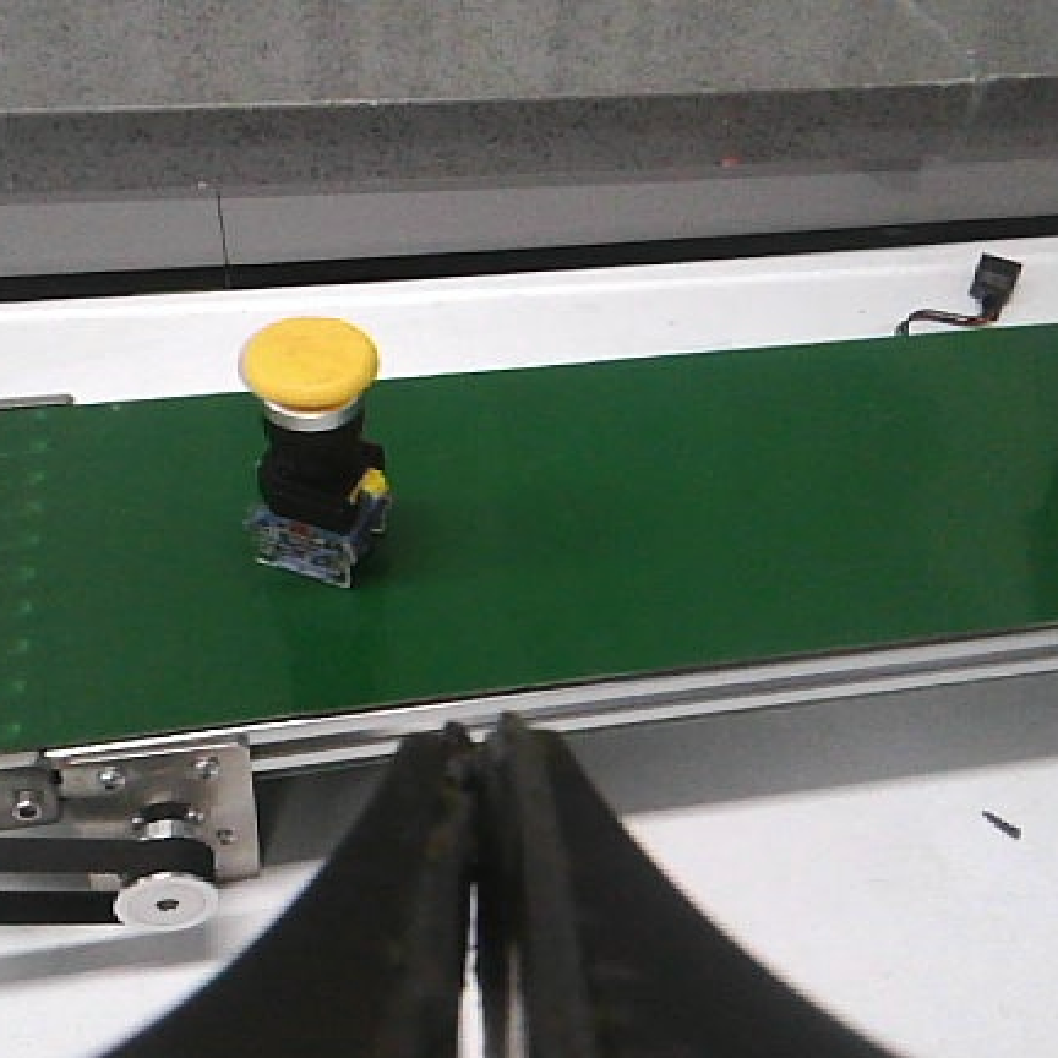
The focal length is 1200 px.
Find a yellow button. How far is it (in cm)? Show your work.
Pixel: (312, 366)
Edge pixels: (241, 364), (375, 364)
Span in the image = 375 - 241 = 134 px
True span: about 3.6 cm
Distance = focal length * true span / span in the image = 1200 * 3.6 / 134 = 32.2 cm
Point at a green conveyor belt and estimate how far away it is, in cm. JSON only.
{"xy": [28, 576], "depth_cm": 36.0}
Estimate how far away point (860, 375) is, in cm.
45.0
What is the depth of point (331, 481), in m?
0.341
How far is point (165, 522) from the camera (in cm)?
37.8
